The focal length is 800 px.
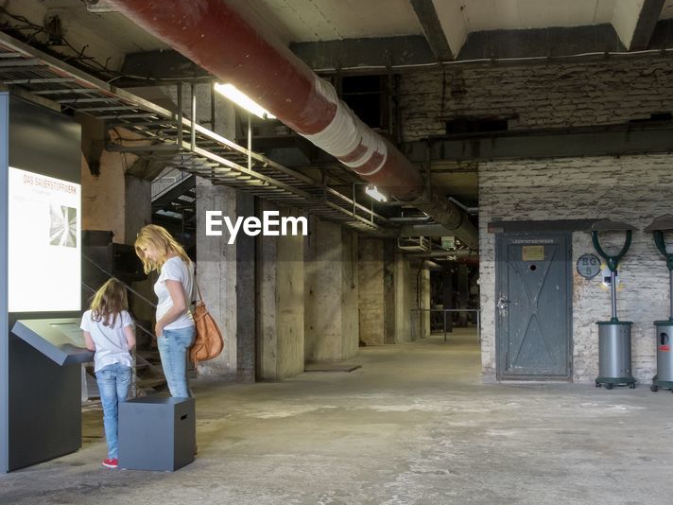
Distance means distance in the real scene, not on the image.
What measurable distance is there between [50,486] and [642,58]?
594 cm

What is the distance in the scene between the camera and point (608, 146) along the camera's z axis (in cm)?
1071

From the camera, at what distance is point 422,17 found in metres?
6.06

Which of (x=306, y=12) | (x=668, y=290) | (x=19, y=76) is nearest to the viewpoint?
(x=19, y=76)

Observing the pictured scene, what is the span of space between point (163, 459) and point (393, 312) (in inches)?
632

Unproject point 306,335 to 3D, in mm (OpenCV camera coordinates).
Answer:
(-573, 1604, 15653)

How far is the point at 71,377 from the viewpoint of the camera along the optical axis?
6431mm

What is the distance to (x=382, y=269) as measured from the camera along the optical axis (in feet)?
66.7

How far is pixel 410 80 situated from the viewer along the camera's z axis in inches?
459

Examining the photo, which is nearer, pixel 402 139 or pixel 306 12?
pixel 306 12

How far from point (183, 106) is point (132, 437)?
335cm

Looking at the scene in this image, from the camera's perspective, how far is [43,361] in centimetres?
604

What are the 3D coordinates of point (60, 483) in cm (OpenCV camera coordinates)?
(-180, 151, 534)

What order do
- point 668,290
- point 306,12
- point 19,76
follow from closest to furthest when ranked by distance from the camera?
point 19,76, point 306,12, point 668,290

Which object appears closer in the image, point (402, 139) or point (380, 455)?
point (380, 455)

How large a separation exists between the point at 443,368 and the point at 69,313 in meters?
8.44

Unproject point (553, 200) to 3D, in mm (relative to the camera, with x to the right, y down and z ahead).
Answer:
(3096, -750, 11265)

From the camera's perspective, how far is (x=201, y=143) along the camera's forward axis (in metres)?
7.81

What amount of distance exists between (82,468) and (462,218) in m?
10.3

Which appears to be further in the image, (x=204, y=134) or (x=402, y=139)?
(x=402, y=139)

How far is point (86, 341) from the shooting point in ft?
19.3

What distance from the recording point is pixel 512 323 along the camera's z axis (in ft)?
37.3

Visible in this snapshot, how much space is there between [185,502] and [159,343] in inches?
57.0
